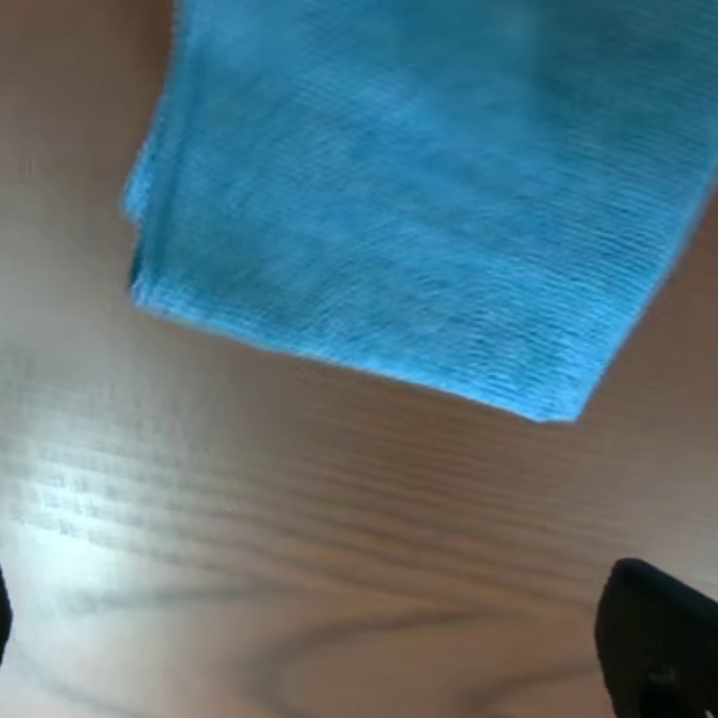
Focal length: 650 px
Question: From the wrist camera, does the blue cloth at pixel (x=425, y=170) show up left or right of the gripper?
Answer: right

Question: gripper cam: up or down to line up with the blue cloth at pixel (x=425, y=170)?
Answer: up

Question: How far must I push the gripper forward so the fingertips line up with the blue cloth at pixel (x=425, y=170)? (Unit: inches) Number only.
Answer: 4.1

